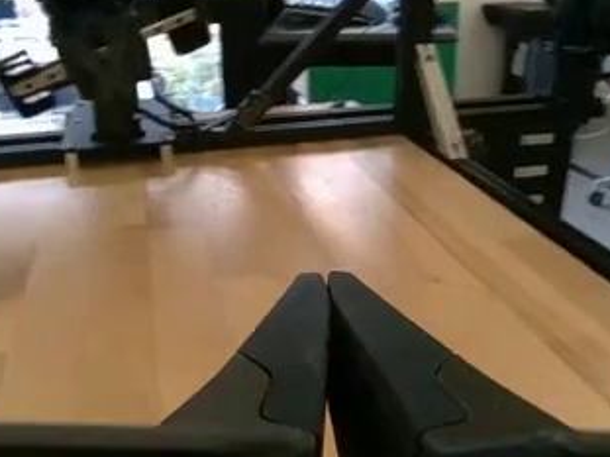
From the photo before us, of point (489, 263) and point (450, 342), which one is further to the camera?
point (489, 263)

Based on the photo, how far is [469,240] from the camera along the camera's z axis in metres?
0.543

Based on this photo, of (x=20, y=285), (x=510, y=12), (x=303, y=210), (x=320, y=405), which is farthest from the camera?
(x=510, y=12)

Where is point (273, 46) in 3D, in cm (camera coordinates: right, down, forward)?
(-5.9, -33.8, 115.7)

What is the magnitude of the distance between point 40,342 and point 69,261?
0.111 metres

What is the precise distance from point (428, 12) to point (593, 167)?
2.708 meters

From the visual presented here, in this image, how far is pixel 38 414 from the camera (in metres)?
0.343

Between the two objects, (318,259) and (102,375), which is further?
(318,259)

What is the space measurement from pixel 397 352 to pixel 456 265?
44.0 centimetres

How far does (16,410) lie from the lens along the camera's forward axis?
1.135 feet

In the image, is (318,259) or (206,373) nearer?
(206,373)

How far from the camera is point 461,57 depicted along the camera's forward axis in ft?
11.725

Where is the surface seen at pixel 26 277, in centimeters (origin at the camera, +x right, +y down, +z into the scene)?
(-21.5, 3.8, 47.7)

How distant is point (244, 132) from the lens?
0.762 m

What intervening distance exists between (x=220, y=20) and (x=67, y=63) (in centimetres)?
69.0

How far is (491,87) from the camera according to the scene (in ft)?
12.160

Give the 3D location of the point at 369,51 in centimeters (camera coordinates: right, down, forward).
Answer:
(11.7, -32.6, 116.5)

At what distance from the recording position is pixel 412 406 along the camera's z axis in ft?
0.212

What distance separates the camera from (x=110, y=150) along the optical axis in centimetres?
71.4

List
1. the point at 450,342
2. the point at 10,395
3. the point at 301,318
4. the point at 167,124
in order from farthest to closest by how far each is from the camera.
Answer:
the point at 167,124
the point at 450,342
the point at 10,395
the point at 301,318

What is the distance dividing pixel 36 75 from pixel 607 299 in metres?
0.480

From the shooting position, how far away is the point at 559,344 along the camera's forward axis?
16.26 inches

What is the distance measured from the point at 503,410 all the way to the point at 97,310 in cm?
40.9
